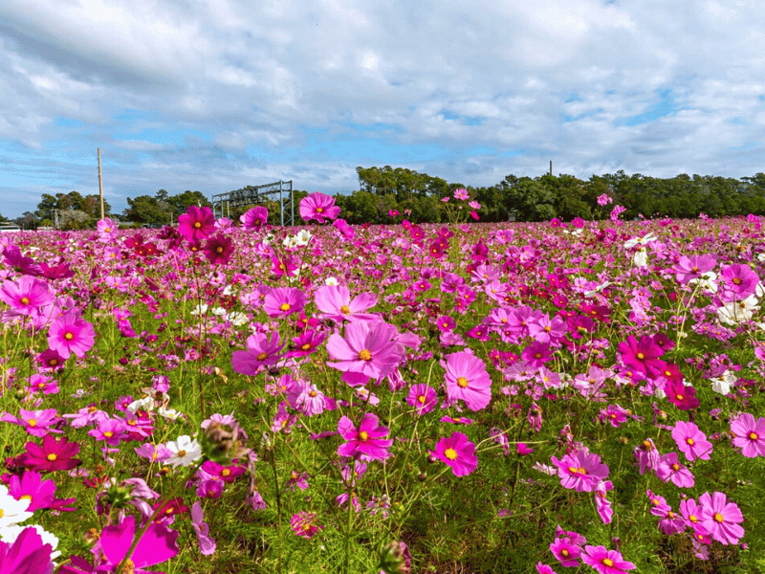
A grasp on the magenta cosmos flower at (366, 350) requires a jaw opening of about 7.2 centimeters.
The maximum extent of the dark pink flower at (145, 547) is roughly 6.8 centimeters.
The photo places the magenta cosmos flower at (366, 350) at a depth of 65.1 centimeters.
